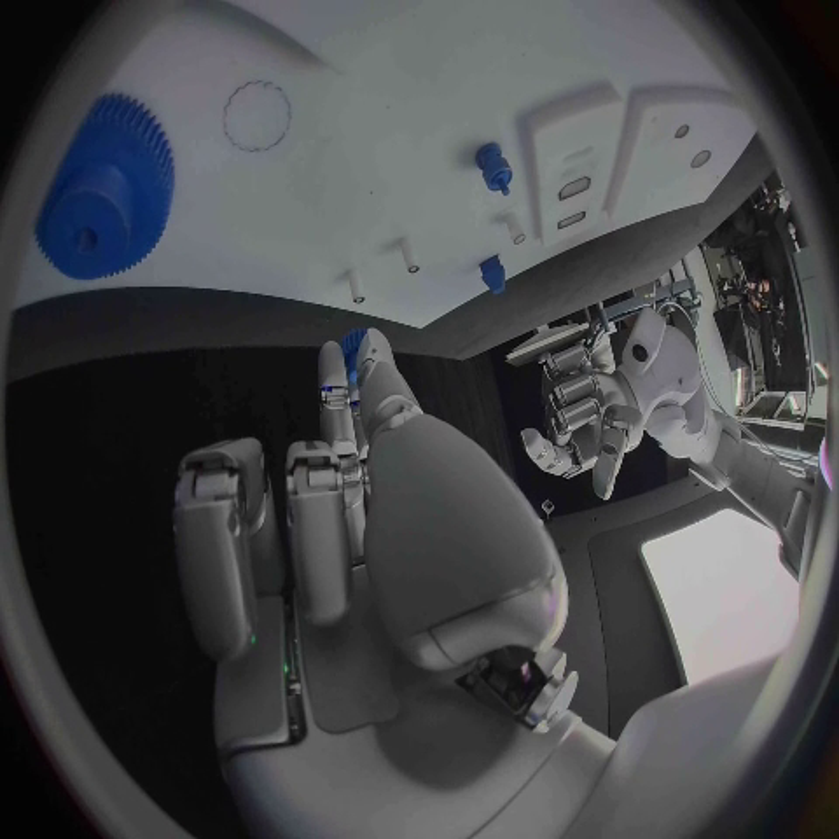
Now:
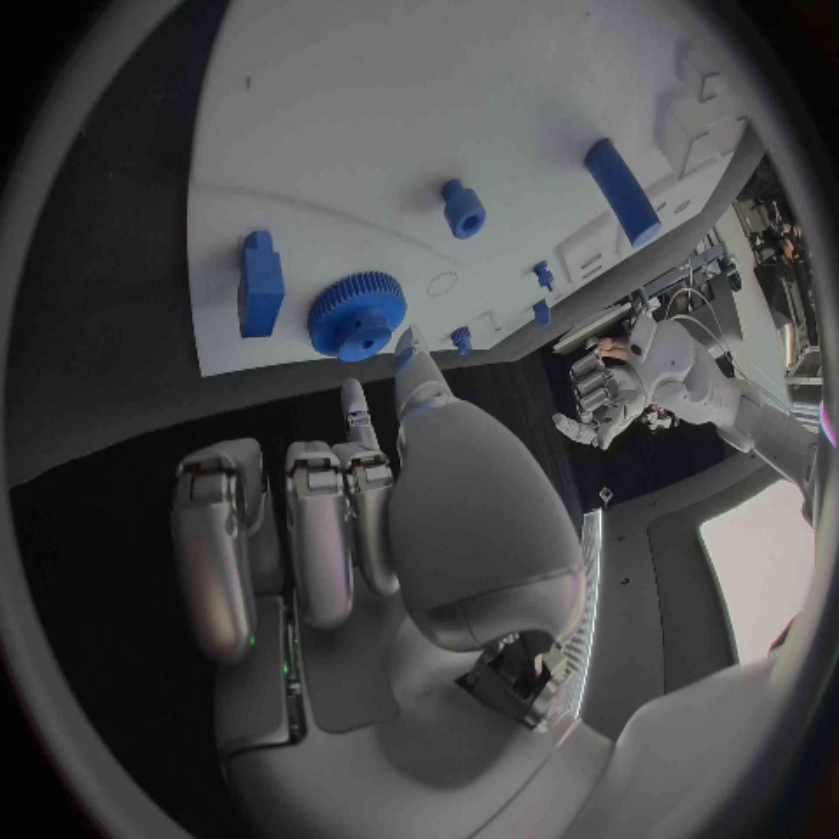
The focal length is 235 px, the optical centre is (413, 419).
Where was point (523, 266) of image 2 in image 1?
[455, 133]
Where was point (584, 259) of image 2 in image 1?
[568, 177]
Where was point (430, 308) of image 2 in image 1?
[261, 192]
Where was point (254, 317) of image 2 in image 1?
moved
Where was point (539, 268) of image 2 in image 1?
[488, 154]
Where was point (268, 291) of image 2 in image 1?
moved
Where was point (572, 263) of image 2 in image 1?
[548, 171]
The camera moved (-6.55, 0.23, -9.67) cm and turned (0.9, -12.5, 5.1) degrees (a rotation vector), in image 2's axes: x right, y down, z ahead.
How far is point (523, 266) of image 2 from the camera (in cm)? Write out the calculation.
Match in image 1: (455, 133)
Lens distortion: too large to triangulate
Depth: about 16.4 cm
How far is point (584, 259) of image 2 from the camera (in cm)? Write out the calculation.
Match in image 1: (568, 177)
Lens distortion: too large to triangulate
Depth: about 16.9 cm
